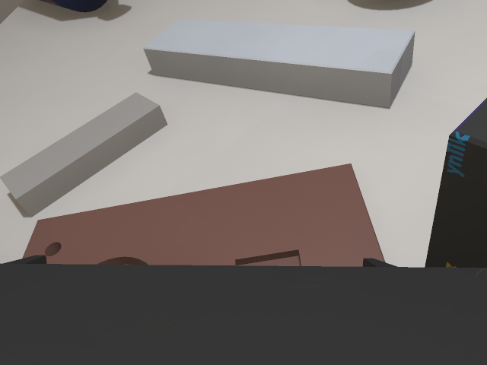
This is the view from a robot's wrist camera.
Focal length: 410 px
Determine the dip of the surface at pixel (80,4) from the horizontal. Approx. 51°
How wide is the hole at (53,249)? Approx. 0.008m
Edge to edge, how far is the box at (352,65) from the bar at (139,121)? Approx. 0.037m
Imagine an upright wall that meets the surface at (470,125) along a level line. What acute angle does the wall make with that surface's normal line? Approx. 0°
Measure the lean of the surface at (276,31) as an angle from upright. Approx. 90°
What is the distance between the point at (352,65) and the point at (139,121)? Approx. 0.120m
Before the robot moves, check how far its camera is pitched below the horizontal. Approx. 44°
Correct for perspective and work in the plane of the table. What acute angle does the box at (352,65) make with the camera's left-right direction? Approx. 30°
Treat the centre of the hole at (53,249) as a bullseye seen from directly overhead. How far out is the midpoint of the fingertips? Approx. 0.086m
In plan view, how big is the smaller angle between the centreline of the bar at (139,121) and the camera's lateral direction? Approx. 43°
